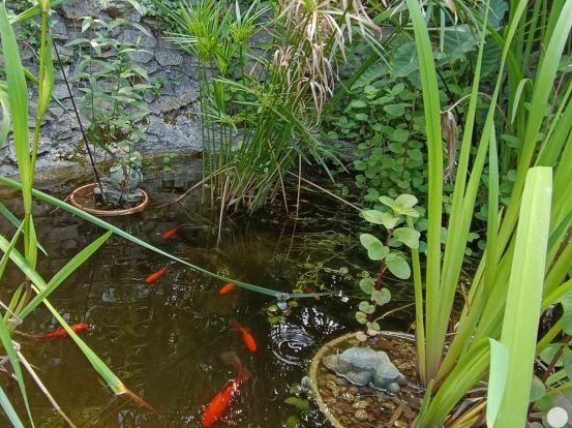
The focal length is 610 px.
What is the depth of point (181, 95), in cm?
246.5
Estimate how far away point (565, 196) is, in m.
0.807
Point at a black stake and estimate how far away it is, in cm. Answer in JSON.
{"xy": [80, 124], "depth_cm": 172.3}
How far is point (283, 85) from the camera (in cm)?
153.8
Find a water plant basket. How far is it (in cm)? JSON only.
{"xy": [95, 211], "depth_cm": 173.4}
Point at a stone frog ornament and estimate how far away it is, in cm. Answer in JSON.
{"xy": [366, 368], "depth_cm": 110.5}
